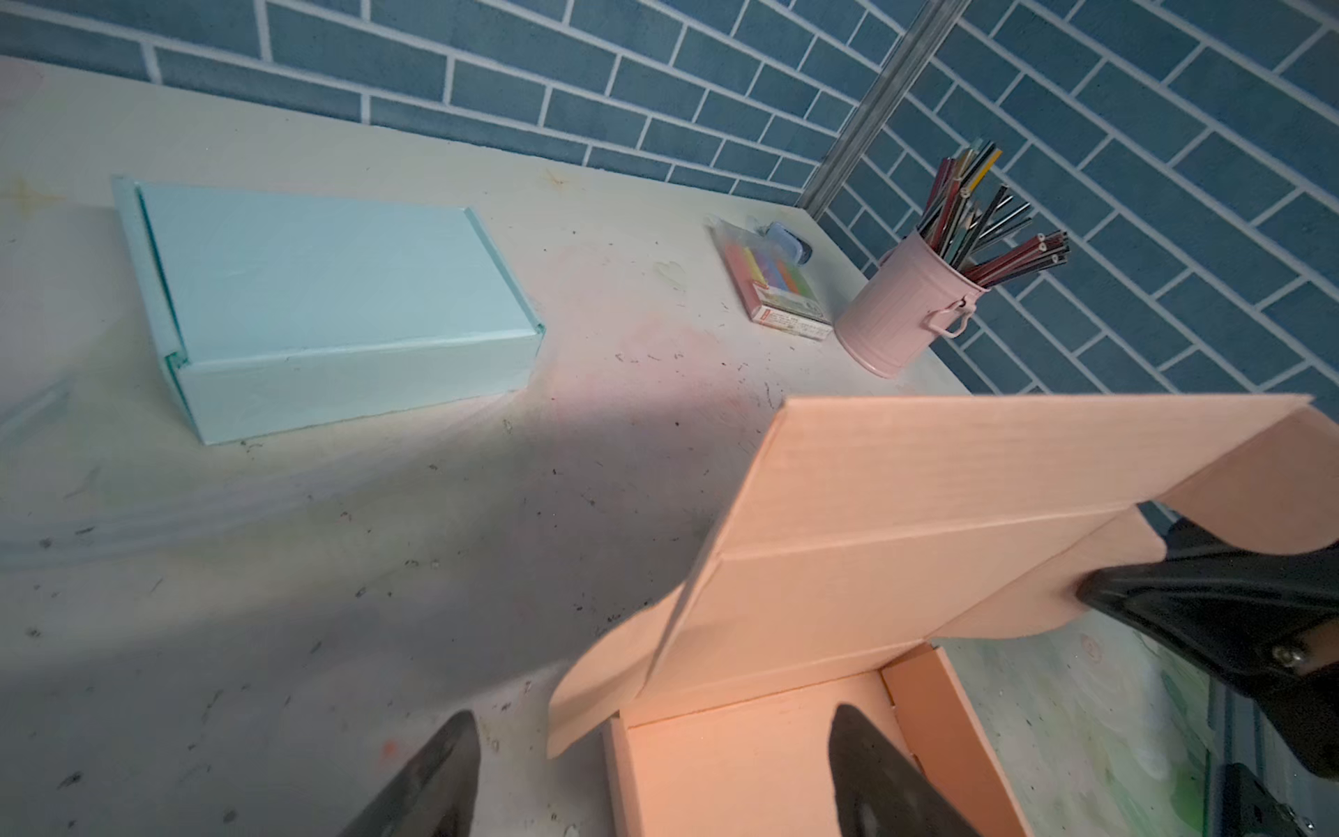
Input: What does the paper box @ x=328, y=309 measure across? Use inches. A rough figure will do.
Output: It's about 4 inches across.
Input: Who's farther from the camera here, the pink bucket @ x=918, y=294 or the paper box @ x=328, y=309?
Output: I'd go with the pink bucket.
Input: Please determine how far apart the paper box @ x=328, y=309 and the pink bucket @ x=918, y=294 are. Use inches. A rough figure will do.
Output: That's roughly 19 inches.
